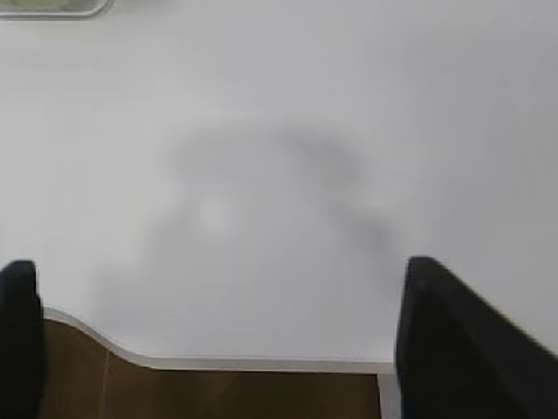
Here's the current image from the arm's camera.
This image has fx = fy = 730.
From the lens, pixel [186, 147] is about 40.5 cm away.
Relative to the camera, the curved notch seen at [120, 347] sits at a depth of 34.8 cm.
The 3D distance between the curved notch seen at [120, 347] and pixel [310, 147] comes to 15.0 cm.
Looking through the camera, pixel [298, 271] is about 37.3 cm away.
